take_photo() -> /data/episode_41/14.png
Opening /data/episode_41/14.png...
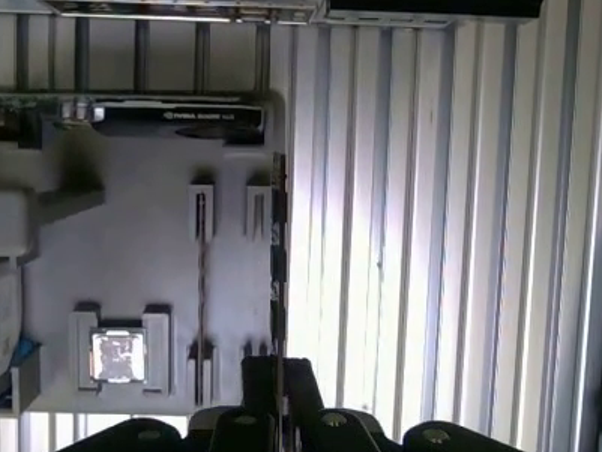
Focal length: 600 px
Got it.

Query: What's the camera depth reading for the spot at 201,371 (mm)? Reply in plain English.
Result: The z-distance from the camera to the spot at 201,371 is 389 millimetres.
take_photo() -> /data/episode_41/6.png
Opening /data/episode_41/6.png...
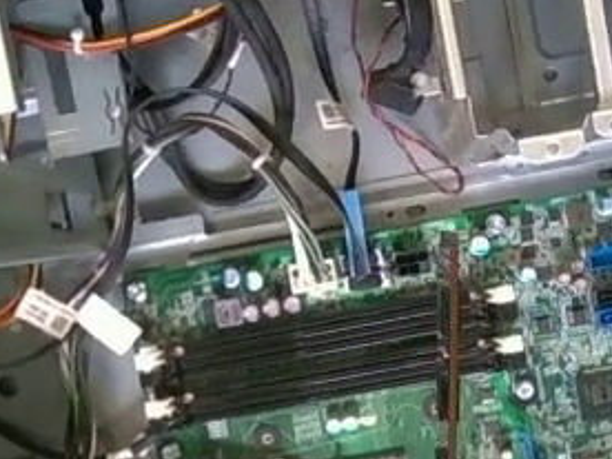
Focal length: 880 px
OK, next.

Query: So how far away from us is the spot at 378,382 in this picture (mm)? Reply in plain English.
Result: The camera sees the spot at 378,382 at a depth of 370 millimetres.
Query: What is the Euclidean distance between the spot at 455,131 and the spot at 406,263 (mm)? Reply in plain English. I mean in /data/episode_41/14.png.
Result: The spot at 455,131 and the spot at 406,263 sit about 92 millimetres from each other.
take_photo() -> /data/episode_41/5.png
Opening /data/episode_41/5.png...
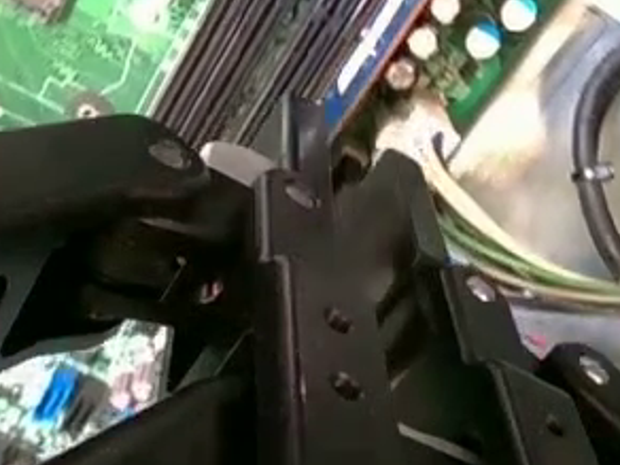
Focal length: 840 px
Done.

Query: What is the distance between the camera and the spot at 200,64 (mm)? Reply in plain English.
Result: The spot at 200,64 lies at roughly 194 millimetres from the camera.
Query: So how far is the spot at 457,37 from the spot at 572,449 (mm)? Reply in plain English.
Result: The estimated distance from the spot at 572,449 to the spot at 457,37 is 123 millimetres.
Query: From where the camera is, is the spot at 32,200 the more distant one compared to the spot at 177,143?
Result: No
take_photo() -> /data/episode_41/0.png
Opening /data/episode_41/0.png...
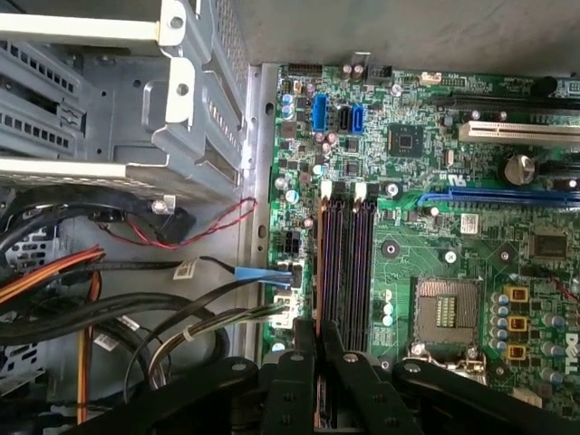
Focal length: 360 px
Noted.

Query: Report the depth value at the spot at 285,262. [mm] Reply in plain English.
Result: Looking through the camera, the spot at 285,262 is about 226 millimetres away.
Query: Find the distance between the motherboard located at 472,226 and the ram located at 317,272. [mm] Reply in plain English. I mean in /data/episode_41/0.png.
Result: Straight-line distance, the motherboard located at 472,226 to the ram located at 317,272: 108 millimetres.
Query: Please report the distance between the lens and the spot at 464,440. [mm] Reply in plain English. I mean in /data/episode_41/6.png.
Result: In camera coordinates, the spot at 464,440 has a depth of 371 millimetres.
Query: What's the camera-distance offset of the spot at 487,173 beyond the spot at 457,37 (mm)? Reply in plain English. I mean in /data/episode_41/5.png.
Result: The spot at 487,173 is farther from the camera than the spot at 457,37 by 31 millimetres.
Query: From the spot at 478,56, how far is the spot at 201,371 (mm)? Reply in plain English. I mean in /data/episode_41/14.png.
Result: From the spot at 478,56 to the spot at 201,371 it is 271 millimetres.
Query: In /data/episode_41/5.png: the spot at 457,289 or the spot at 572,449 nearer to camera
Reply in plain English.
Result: Of the spot at 457,289 and the spot at 572,449, the shallower in depth is the spot at 572,449.
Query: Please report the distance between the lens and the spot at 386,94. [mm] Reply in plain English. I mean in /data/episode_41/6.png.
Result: The spot at 386,94 appears at a camera distance of 339 millimetres.
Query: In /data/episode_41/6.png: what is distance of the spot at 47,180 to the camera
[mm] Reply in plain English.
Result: Along the camera's viewing axis, the spot at 47,180 is 336 millimetres out.
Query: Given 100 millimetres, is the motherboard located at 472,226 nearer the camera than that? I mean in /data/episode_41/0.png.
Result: No
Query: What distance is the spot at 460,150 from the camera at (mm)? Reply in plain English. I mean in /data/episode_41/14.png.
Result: Relative to the camera, the spot at 460,150 sits at a depth of 396 millimetres.
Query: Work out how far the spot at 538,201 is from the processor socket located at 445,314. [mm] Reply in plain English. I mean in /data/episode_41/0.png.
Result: The 3D distance between the spot at 538,201 and the processor socket located at 445,314 comes to 92 millimetres.
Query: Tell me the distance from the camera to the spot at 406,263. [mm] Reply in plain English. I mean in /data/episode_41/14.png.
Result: The scene depth at the spot at 406,263 is 404 millimetres.
